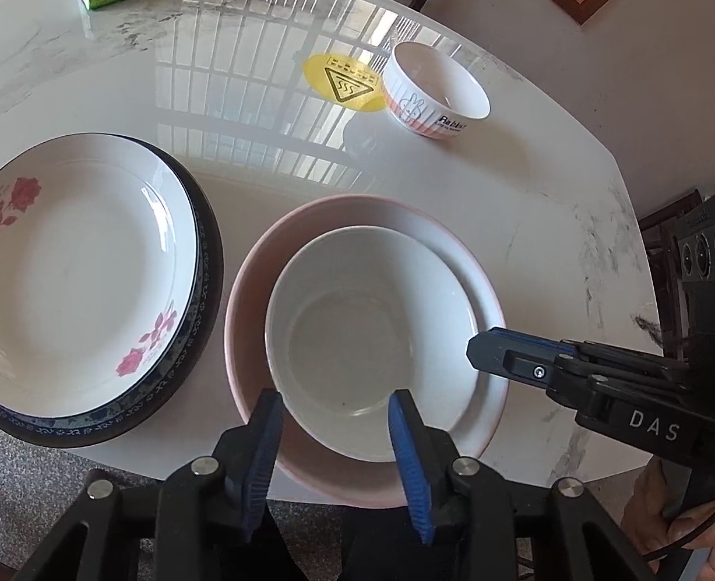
### depth from camera for the spot at pixel x=563, y=334
0.34 m.

### Camera-to-dark blue-rimmed plate located at x=208, y=273 range?
0.18 m.

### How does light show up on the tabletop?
The glossy surface shows a bright, grid-like reflection near the top.

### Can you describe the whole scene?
A glossy, pale table with grey marbling holds a white bowl nested in a larger pink dish, a stack of dishes topped by a white one with pink flowers, and a small decorated bowl near a yellow warning sticker. Black gripper fingers reach in from the bottom, and another black device marked "DAS" is held by a hand at the right.

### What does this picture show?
It shows bowls and plates on a glossy white marble-patterned table, with black gripper fingers reaching in from the bottom edge.

### Does the plain white bowl located at x=358, y=331 appear deeper in the image than the yellow warning sticker located at x=341, y=84?
Nope.

